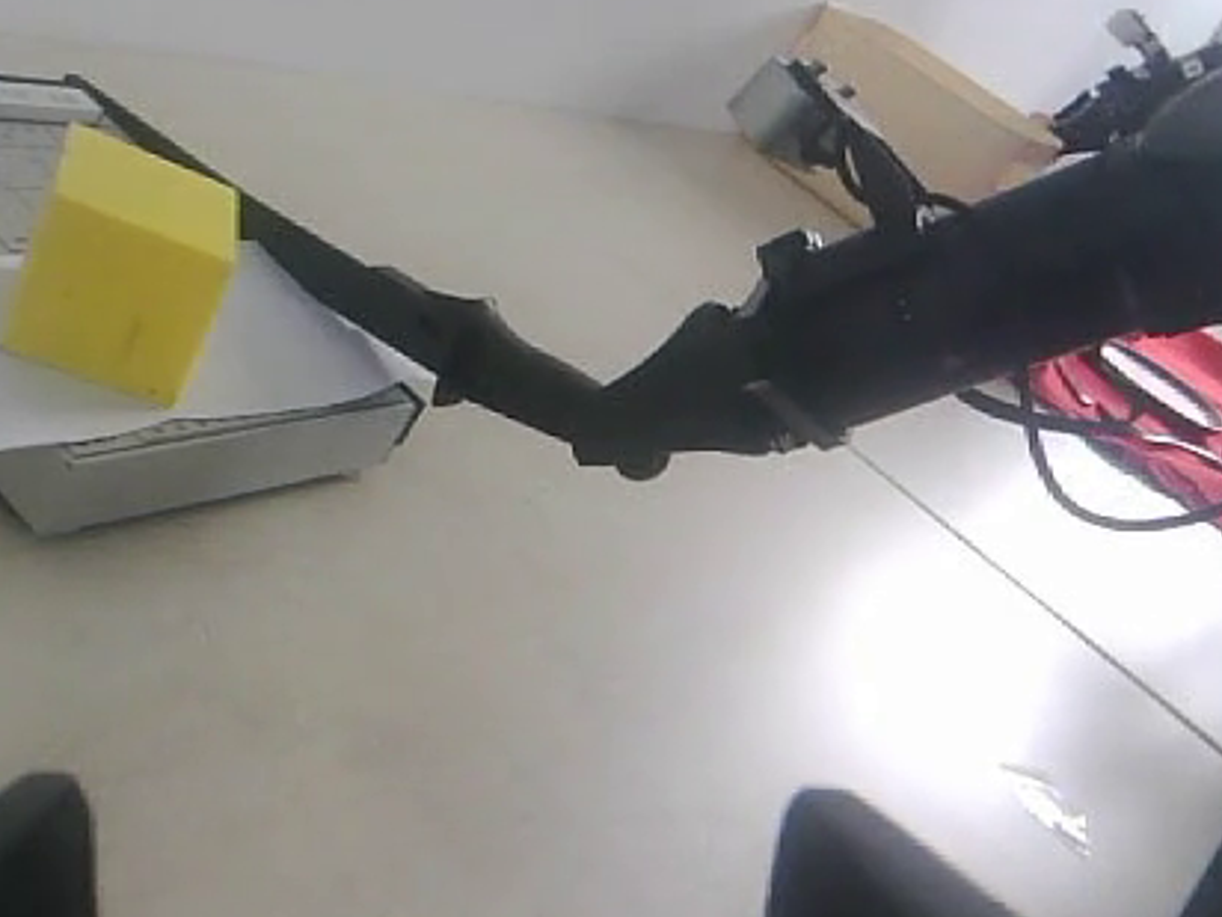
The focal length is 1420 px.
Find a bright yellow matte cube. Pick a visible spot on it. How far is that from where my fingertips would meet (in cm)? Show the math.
Where the fingertips would meet: pixel (435, 887), depth ≈ 12.1 cm
Bright yellow matte cube: pixel (126, 274), depth ≈ 46.1 cm
Forward = object depth - fingertip depth = 46.1 - 12.1 = 34.0 cm
Right of the fingertips ≈ -10.0 cm
Down from the fingertips ≈ -11.8 cm
Distance = √(forward² + right² + down²) = √(34.0² + (-10.0)² + (-11.8)²) = 37.4 cm
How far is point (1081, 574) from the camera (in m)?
0.893
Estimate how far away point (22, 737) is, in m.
0.401
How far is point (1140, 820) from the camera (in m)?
0.676
